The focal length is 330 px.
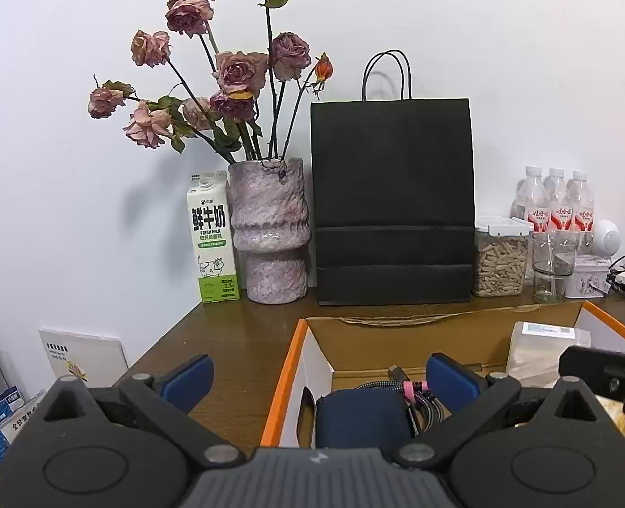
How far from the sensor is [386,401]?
0.23m

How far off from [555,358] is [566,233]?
403 millimetres

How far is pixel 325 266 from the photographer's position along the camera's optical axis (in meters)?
0.54

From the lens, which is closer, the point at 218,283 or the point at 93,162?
the point at 218,283

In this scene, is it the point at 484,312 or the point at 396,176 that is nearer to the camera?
the point at 484,312

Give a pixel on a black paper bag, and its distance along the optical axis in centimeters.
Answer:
[393, 200], 50.3 centimeters

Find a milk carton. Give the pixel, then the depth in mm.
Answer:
[212,238], 575 mm

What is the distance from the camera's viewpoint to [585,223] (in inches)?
19.77

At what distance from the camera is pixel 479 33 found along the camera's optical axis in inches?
19.53

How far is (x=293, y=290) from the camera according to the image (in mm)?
571

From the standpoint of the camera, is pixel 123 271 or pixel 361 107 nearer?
pixel 361 107

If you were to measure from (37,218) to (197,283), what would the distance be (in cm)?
60.5

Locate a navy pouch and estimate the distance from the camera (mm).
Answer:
[361, 420], 214 mm

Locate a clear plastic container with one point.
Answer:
(542, 348)

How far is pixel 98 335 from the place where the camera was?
80.8 centimetres

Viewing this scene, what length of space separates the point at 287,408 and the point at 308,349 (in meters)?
0.10

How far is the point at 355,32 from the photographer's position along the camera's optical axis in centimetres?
53.8

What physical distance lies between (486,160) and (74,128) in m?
0.97

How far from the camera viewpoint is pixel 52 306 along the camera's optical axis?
822mm

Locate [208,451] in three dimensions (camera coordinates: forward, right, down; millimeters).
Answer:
(57, -22, 40)

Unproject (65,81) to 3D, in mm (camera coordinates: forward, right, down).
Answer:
(640, -684, -490)

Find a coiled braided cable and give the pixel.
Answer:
(422, 399)
